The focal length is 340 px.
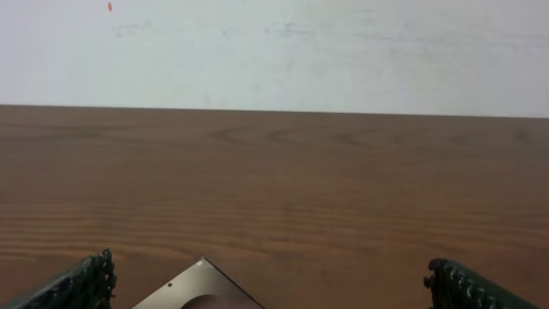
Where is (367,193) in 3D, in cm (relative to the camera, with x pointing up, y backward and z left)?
(-4.9, -41.5, -11.6)

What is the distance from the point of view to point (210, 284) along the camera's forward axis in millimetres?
273

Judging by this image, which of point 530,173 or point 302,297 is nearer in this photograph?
point 302,297

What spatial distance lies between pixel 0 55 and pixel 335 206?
22.32 inches

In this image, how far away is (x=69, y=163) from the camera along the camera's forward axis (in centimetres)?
42.8

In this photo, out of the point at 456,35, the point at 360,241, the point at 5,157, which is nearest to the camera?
the point at 360,241

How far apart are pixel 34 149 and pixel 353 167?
1.421ft

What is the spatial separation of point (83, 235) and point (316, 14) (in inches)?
17.89

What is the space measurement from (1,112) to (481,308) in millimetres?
685

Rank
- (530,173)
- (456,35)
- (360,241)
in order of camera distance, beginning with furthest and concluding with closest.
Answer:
(456,35) → (530,173) → (360,241)

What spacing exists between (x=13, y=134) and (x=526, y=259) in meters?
0.661

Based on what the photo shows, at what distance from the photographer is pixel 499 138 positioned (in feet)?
1.891

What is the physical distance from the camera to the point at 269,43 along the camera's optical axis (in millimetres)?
562

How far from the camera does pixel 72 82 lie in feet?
1.854

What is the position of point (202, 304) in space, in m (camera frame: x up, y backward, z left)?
(-0.116, -0.258, 0.056)

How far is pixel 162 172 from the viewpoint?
0.428 metres

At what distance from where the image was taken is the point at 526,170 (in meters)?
0.488

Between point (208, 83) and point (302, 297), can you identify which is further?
point (208, 83)

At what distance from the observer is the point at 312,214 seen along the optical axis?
37.3 centimetres

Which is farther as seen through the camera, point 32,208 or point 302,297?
point 32,208

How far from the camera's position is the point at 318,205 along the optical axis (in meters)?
0.389

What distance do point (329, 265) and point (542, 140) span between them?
1.706ft

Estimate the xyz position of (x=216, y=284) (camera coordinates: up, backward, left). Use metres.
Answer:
(-0.106, -0.273, 0.047)
